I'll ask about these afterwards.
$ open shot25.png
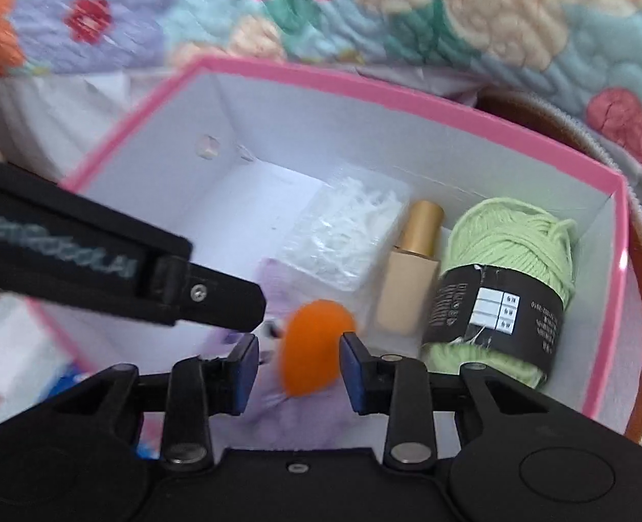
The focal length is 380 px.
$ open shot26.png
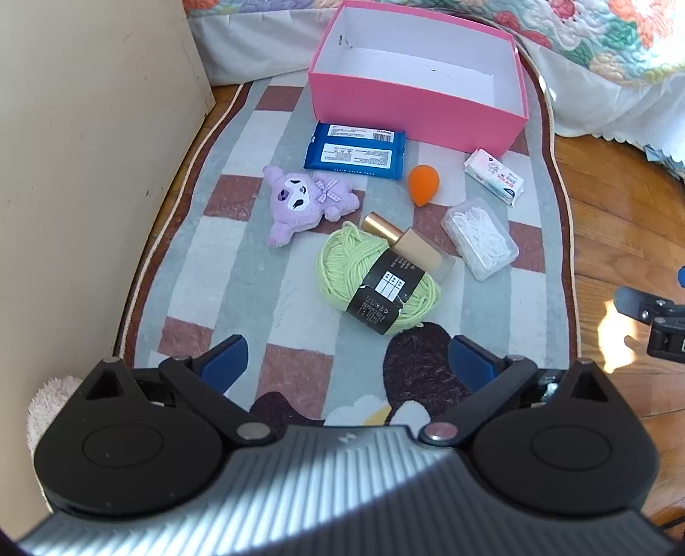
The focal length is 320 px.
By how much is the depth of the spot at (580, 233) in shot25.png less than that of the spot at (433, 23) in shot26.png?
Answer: 21.2 cm
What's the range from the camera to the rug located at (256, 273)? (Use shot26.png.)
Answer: 35.0 cm
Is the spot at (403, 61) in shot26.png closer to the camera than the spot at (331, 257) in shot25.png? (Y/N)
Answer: N
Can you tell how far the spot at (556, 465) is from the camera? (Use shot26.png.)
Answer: 4.2 cm
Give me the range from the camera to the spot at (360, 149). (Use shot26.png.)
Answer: 39.9 cm
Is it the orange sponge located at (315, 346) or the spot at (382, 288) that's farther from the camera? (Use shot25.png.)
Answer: The spot at (382, 288)
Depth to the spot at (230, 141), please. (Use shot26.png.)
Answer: 43.0 cm
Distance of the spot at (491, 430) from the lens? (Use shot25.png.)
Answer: 6.2 cm
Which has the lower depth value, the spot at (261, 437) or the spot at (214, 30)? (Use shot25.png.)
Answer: The spot at (261, 437)
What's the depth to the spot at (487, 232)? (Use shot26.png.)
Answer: 34.6 cm
